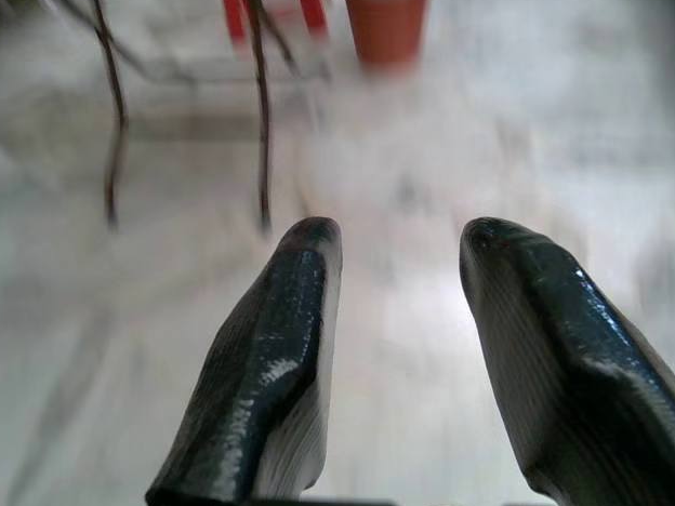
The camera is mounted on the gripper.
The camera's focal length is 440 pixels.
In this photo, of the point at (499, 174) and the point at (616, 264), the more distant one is the point at (499, 174).
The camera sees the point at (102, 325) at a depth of 93.7 cm.
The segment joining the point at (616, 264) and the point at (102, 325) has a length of 106.4 cm.
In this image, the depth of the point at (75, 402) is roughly 86.9 cm.
